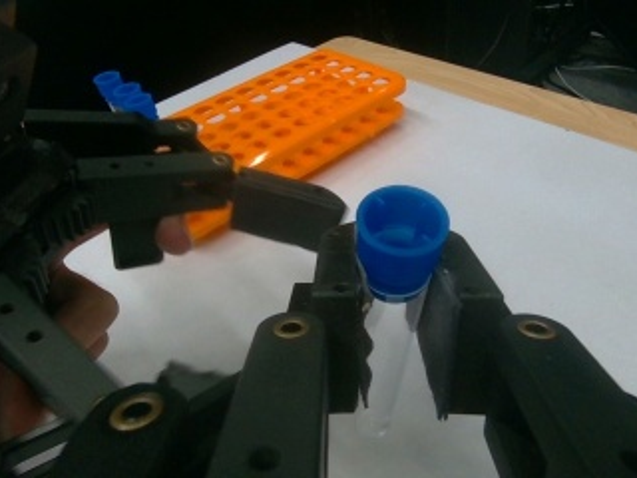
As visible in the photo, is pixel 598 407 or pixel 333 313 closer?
pixel 598 407

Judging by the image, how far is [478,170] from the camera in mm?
352

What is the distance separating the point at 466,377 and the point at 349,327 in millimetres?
24

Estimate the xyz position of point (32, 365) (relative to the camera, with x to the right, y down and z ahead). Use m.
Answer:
(-0.060, 0.027, 0.095)

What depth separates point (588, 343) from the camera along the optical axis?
23.0 cm

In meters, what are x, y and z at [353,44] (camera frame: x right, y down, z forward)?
(0.052, -0.284, 0.629)

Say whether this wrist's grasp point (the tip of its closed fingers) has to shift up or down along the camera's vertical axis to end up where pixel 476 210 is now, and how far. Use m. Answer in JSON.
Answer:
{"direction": "up", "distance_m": 0.028}

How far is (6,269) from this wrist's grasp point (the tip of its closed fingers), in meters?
0.099

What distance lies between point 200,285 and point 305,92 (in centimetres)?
19.7

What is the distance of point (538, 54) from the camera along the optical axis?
62.39 inches

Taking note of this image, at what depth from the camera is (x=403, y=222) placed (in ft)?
0.284

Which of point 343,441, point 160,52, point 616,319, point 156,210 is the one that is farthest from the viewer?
point 160,52

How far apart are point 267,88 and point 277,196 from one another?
28.5cm

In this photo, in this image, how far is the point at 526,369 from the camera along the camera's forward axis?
0.192 feet

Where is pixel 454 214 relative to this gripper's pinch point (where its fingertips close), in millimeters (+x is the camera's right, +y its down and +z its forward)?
(87, -25, 208)

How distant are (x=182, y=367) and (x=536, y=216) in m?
0.260

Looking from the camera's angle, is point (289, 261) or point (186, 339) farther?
point (289, 261)

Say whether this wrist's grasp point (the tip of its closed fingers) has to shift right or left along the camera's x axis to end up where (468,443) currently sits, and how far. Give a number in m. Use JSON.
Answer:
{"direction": "right", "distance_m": 0.057}

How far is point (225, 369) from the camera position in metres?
0.256

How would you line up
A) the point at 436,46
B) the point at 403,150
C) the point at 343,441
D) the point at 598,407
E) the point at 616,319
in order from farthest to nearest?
the point at 436,46 > the point at 403,150 > the point at 616,319 > the point at 343,441 > the point at 598,407

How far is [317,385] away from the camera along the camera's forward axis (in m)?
0.057

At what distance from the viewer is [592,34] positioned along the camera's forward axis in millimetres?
1783

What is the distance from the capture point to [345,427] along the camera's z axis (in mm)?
221

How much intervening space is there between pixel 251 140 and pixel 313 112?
0.193 feet

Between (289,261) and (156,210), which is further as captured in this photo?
(289,261)

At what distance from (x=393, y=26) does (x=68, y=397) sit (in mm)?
1679

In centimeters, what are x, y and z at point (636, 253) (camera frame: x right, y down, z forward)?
(20.6, 1.0, 26.6)
